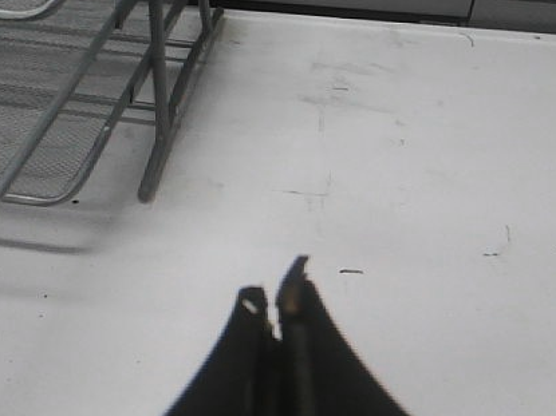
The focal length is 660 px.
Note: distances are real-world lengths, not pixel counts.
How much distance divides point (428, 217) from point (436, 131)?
10.3 centimetres

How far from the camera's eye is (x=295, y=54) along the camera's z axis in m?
0.625

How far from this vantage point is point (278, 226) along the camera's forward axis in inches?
18.15

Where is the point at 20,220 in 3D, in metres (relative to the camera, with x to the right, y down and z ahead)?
(-0.177, 0.008, 0.456)

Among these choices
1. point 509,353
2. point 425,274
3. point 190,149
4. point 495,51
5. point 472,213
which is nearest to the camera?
point 509,353

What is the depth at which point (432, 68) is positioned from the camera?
0.613 metres

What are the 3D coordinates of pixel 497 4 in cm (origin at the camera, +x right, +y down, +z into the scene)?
(22.0, -20.4, 65.3)

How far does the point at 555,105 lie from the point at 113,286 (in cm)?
40.6

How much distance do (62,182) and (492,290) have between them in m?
0.281

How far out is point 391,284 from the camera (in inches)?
16.88

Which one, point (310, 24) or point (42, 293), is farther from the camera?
point (310, 24)

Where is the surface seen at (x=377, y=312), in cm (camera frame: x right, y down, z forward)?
(6.1, 6.3, 41.2)

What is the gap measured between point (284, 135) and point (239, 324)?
1.456 feet

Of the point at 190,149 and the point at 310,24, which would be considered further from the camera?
the point at 310,24

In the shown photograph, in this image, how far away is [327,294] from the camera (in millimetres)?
421

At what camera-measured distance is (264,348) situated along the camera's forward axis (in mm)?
91

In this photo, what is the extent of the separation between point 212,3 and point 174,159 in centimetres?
25.5

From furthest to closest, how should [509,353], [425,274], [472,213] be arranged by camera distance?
1. [472,213]
2. [425,274]
3. [509,353]

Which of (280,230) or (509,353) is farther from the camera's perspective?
(280,230)

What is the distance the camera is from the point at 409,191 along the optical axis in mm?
492

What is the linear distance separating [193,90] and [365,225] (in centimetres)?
21.1

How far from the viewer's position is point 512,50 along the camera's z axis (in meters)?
0.641

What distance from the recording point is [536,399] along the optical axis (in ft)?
1.231
